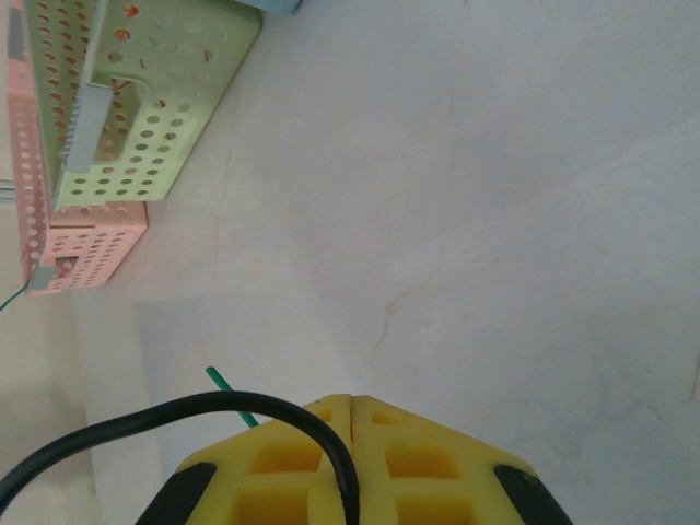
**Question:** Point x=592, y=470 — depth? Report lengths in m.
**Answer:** Approx. 0.123m

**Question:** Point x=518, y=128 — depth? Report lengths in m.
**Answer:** Approx. 0.136m

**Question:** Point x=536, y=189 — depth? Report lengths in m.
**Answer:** Approx. 0.132m

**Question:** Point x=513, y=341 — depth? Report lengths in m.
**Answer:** Approx. 0.140m

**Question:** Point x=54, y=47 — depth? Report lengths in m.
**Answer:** Approx. 0.380m

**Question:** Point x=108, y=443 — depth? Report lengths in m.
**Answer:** Approx. 0.575m

